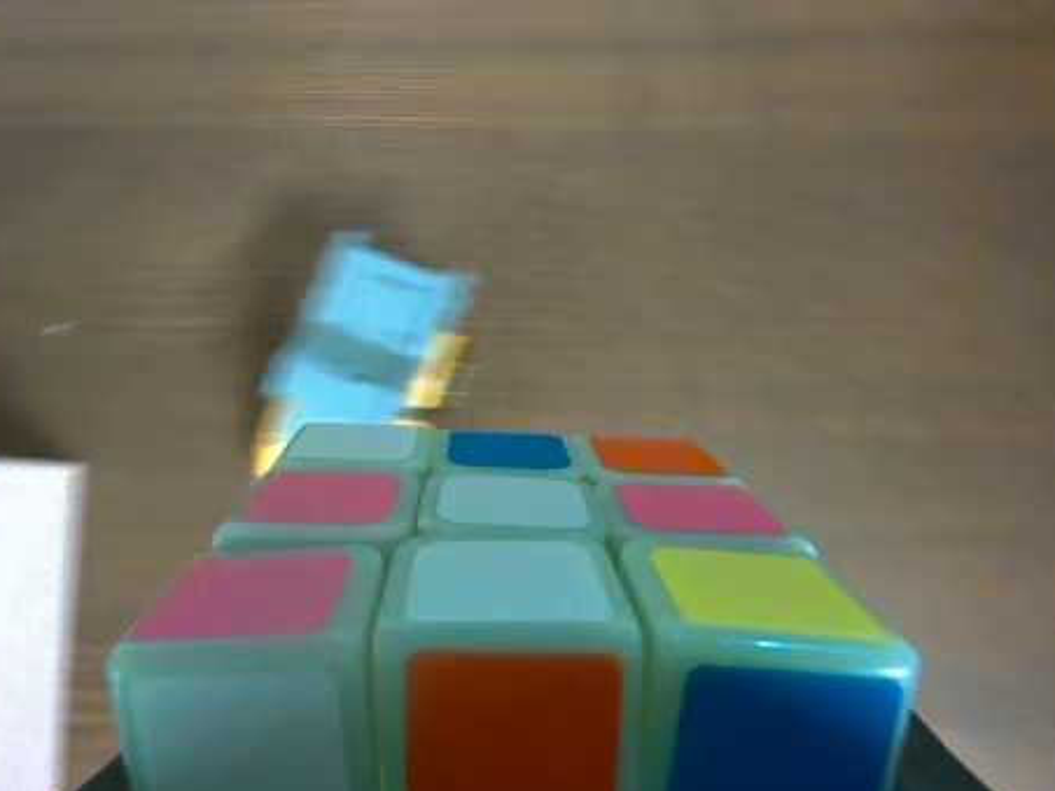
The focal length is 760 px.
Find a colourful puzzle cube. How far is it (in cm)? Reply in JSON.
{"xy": [778, 668], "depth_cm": 5.8}
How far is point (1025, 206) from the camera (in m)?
0.34
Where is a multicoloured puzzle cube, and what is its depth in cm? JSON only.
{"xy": [509, 638], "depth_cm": 5.9}
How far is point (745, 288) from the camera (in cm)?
34.1
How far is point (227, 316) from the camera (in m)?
0.34
